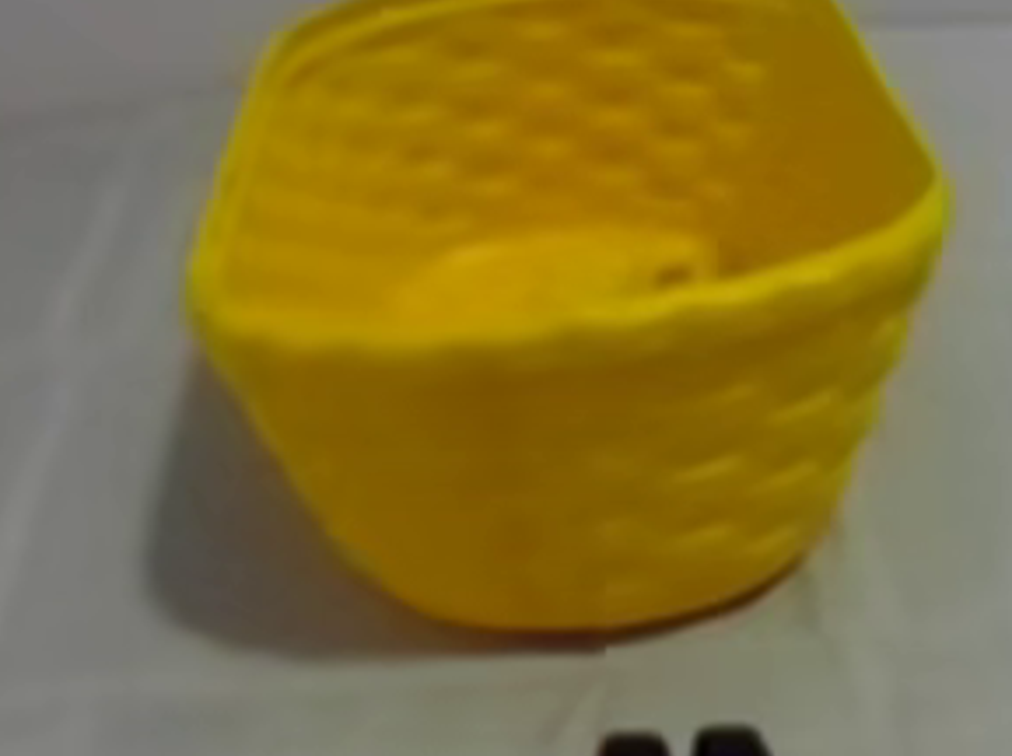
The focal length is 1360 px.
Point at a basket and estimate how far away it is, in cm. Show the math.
Position in the image: (569, 442)
Edges: (187, 294), (922, 294)
Apparent size = 922 - 187 = 735 px
Actual size ≈ 18.2 cm
Distance = focal length * actual size / apparent size = 1360 * 18.2 / 735 = 33.7 cm
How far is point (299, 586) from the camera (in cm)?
40.6
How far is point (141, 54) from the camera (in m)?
0.671
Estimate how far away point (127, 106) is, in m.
0.694
